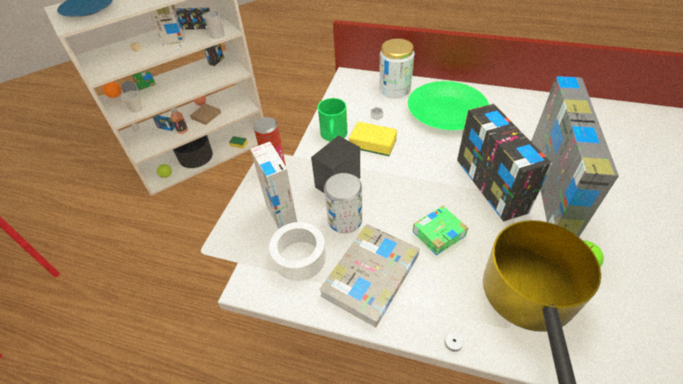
**Tell me the distance from the camera to the box near (274, 184). Use cm. Tell me briefly.**
Depth: 77.5 cm.

**what is the distance from camera to pixel (562, 141) minus the distance to the gear near (452, 344)
Use cm. Tell me briefly.**
12.2 cm farther.

**Is pixel (519, 211) nearer to the point the photo was taken from than the nut near (376, 113)?**
Yes

**I want to know how far the gear near (452, 344) is from the can near (344, 203). Use cm. Tell me briefly.**
30.9 cm

**Quick one: pixel (358, 183) or pixel (59, 241), which is farther out from the camera? Tell me briefly.**
Farther: pixel (59, 241)

**camera to pixel (537, 363) distance pls
Use cm. Answer in a sentence.**
I'd estimate 68.2 cm.

**What distance separates the can near (344, 203) from the camera in cm? Tell me briefly.**
Roughly 79.3 cm from the viewpoint.

